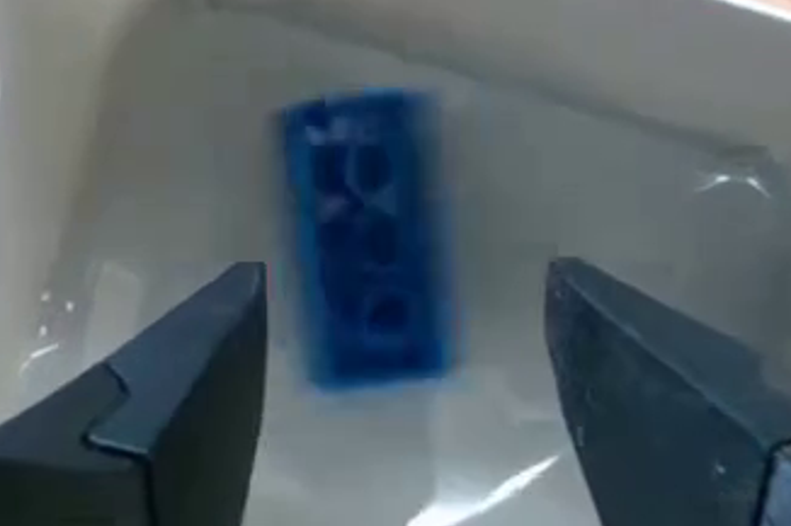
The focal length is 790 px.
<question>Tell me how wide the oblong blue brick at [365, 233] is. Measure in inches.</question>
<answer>Approx. 1.5 in</answer>
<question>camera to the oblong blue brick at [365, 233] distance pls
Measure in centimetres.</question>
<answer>Approx. 19.5 cm</answer>
